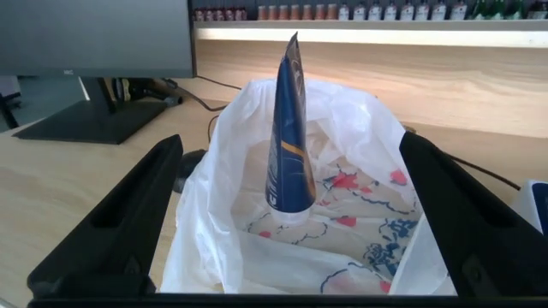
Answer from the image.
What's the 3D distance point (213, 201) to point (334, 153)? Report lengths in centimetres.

20.3 cm.

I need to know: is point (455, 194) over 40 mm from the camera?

Yes.

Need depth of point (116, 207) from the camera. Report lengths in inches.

3.1 in.

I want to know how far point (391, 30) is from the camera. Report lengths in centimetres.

37.4 cm.

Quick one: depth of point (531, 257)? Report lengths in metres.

0.065 m.

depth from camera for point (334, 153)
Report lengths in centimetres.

39.9 cm.

